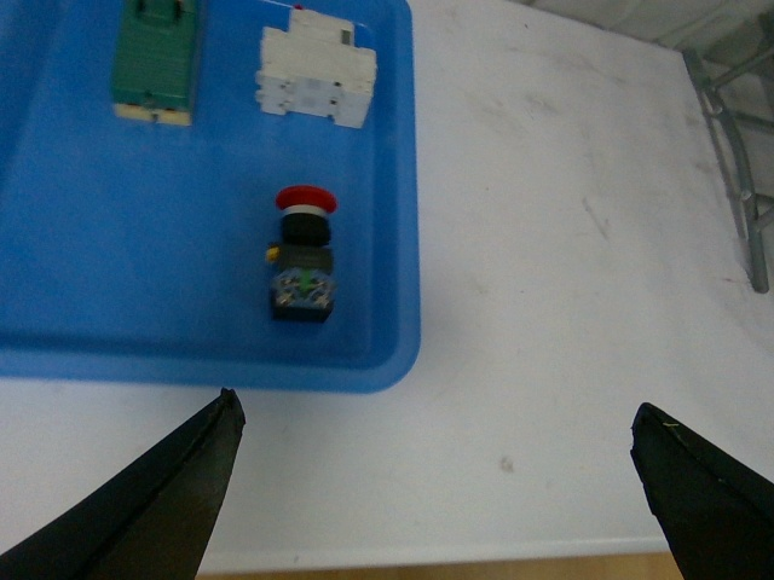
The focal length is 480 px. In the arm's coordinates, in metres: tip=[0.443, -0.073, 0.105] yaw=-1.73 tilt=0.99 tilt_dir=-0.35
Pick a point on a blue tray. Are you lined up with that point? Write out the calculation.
Blue tray: pixel (122, 267)
Going straight down, the gripper lands at: (302, 474)
Offset right in the picture ≈ -0.113 m
Offset up in the picture ≈ 0.107 m
Picture right, in the arm's axes = (cos(yaw), sin(yaw)) = (cos(-1.73), sin(-1.73)) = (-0.159, -0.987)
Picture up, in the arm's axes = (-sin(yaw), cos(yaw)) = (0.987, -0.159)
Move = offset right × picture right + offset up × picture up = -0.113 × (-0.159, -0.987) + 0.107 × (0.987, -0.159) = (0.124, 0.095) m
Target = tip + move = (0.443, -0.073) + (0.124, 0.095) = (0.567, 0.022) m
Distance to move = √(0.124² + 0.095²) = 0.156 m
Lined up (within 0.02 m)? 0.156 ≥ 0.02, so no
